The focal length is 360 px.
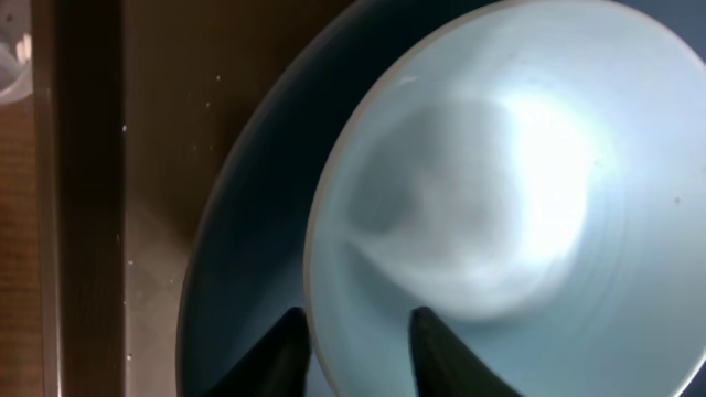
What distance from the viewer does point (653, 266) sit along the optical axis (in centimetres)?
10.9

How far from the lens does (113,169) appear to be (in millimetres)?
109

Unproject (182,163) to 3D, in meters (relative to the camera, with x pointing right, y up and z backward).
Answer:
(-0.055, 0.011, -0.114)

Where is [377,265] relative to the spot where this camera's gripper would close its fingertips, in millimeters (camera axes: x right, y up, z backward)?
(8, 12, -25)

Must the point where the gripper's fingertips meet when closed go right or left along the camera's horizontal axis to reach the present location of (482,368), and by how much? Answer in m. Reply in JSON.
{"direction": "right", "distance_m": 0.023}

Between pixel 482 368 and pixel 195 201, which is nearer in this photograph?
pixel 482 368

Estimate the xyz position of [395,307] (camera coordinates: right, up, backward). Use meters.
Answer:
(0.014, -0.037, -0.122)

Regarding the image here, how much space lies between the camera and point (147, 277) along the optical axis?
0.12 m

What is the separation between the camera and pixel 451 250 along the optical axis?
4.90 inches

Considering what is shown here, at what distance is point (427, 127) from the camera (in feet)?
0.37

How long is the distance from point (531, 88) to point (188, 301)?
0.351 ft

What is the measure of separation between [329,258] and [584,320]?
8.8 cm

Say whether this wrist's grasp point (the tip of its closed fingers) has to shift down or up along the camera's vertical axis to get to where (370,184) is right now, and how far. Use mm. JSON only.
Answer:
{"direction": "up", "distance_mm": 38}

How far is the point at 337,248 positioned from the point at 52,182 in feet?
0.27

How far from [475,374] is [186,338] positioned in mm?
56

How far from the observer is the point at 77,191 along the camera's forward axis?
10.2 centimetres

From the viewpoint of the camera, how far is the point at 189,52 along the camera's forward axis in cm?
11.0

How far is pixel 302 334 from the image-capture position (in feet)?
0.29

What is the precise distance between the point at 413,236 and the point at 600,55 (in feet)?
0.24

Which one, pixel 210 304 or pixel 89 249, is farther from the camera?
pixel 89 249

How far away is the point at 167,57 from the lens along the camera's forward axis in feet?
0.36

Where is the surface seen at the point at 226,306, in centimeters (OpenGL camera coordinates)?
(-3.0, -2.5, -8.3)

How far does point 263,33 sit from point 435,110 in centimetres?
6.0

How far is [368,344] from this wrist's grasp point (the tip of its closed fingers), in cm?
1.9
